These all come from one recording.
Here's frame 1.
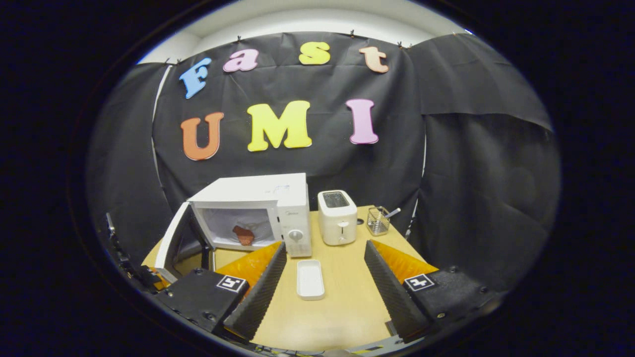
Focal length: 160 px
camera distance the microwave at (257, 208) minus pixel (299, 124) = -39.9 cm
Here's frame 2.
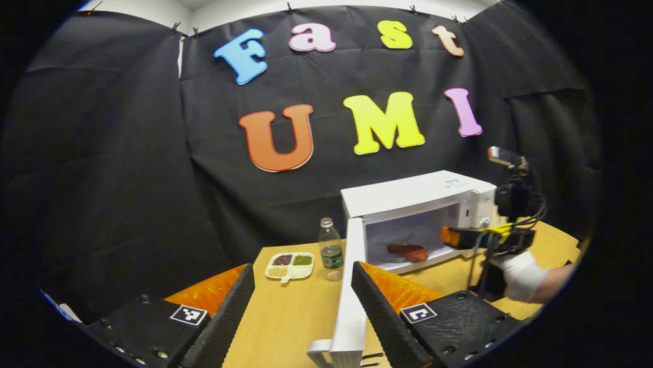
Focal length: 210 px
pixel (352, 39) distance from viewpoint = 72.6 cm
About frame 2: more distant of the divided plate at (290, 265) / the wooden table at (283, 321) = the divided plate
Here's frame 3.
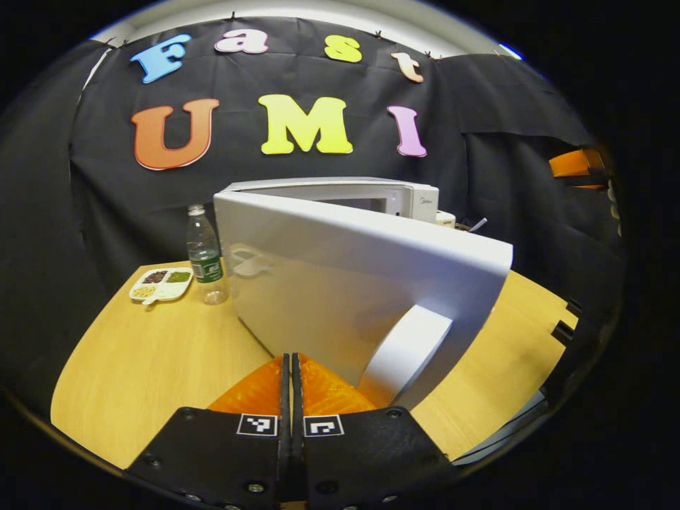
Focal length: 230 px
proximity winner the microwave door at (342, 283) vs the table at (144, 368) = the microwave door
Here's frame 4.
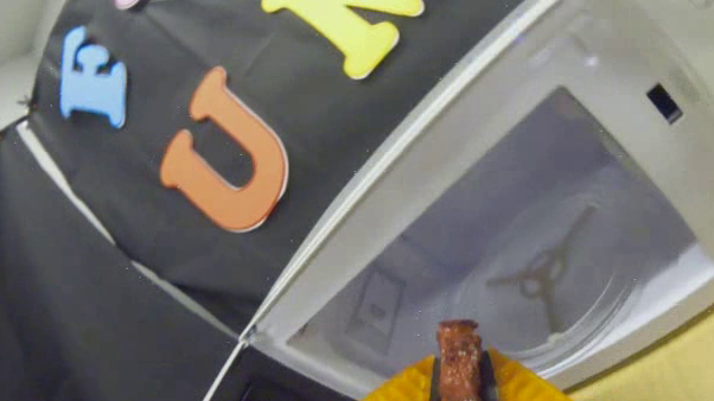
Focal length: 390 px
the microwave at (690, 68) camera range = 9.9 cm
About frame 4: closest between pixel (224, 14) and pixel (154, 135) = pixel (224, 14)
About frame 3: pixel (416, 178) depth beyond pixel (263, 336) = 64.6 cm
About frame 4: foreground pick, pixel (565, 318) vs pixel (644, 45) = pixel (644, 45)
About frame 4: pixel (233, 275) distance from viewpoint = 89.3 cm
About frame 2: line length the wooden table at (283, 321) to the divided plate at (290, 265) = 23.9 cm
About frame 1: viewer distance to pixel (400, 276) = 7.5 cm
